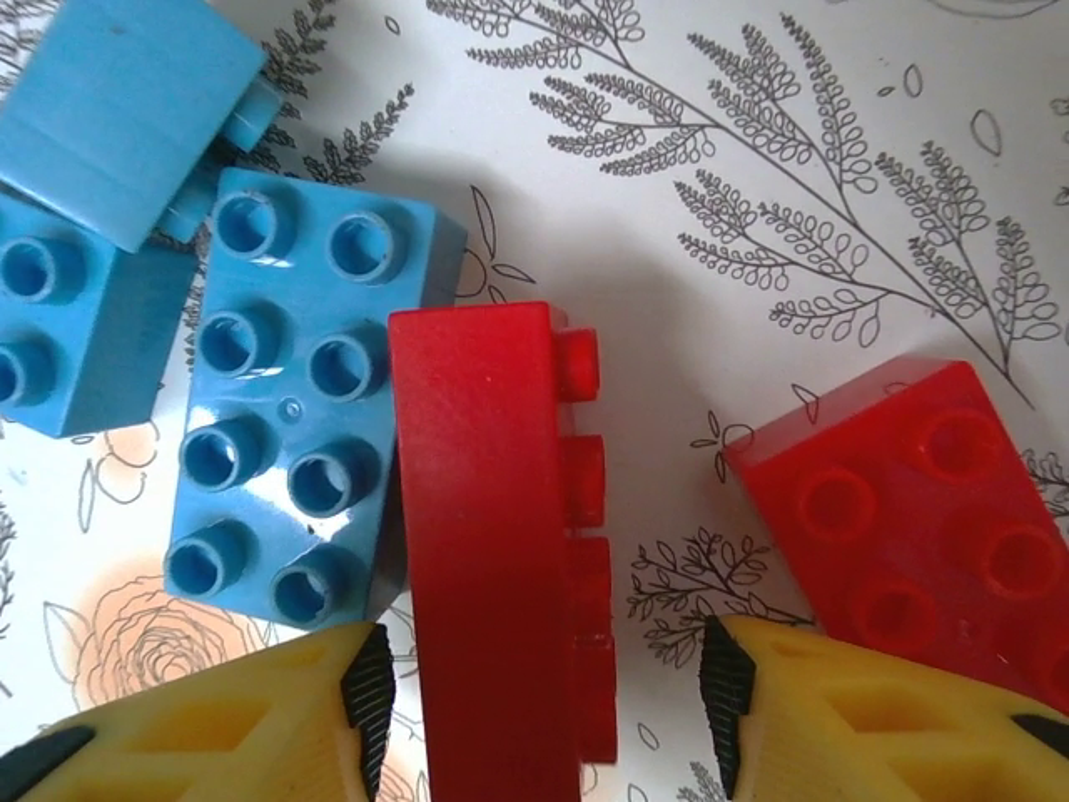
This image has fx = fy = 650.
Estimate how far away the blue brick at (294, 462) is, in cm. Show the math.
Actual span ~ 6.2 cm
Endpoints: (265, 617), (346, 189)
Span in the image = sqrt((346 - 265)**2 + (617 - 189)**2) = 436 px
Distance from the camera = focal length * actual span / span in the image = 650 * 6.2 / 436 = 9.2 cm
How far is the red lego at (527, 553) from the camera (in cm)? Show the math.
Actual span ~ 2.5 cm
Endpoints: (410, 562), (607, 548)
Span in the image = sqrt((607 - 410)**2 + (562 - 548)**2) = 197 px
Distance from the camera = focal length * actual span / span in the image = 650 * 2.5 / 197 = 8.2 cm
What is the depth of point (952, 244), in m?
0.10
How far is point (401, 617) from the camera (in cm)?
11.3
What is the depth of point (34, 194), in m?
0.08
